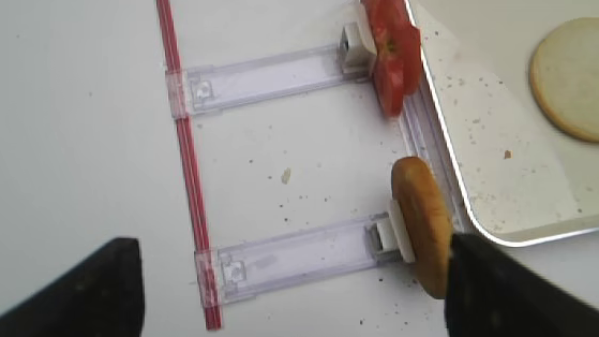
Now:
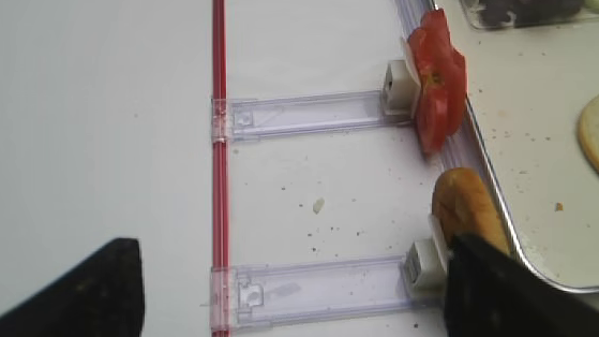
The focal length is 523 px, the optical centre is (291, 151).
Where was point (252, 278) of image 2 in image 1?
[233, 256]
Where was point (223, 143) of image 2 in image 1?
[185, 119]
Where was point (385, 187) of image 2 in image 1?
[347, 150]
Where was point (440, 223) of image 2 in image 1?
[399, 206]
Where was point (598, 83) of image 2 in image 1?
[553, 12]
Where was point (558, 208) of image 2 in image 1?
[507, 156]
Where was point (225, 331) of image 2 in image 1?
[215, 306]
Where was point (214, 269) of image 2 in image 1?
[198, 252]
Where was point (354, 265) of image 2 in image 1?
[323, 232]
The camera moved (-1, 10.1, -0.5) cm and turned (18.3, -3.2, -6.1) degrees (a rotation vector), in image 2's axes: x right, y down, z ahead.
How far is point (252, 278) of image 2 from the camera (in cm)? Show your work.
Same point in image 1: (233, 256)
Lens distortion: small
With the camera's turn undone = (233, 256) rotated by (-18.3, 3.2, 6.1) degrees = (235, 441)
Parallax in y = 441 - 278 = 163 px
Pixels from centre = 441 - 151 = 290 px
Depth = (focal length * move down - pixels from centre * move ahead) / parallax = (523 * 10.1 - 290 * (-0.5)) / 163 = (5282.3 - (-145)) / 163 = 5427.3 / 163 = 33.3 cm
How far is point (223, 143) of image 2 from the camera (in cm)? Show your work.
Same point in image 1: (185, 119)
Lens distortion: small
With the camera's turn undone = (185, 119) rotated by (-18.3, 3.2, 6.1) degrees = (208, 278)
Parallax in y = 278 - 143 = 135 px
Pixels from centre = 278 - 151 = 127 px
Depth = (focal length * move down - pixels from centre * move ahead) / parallax = (523 * 10.1 - 127 * (-0.5)) / 135 = (5282.3 - (-63.5)) / 135 = 5345.8 / 135 = 39.6 cm
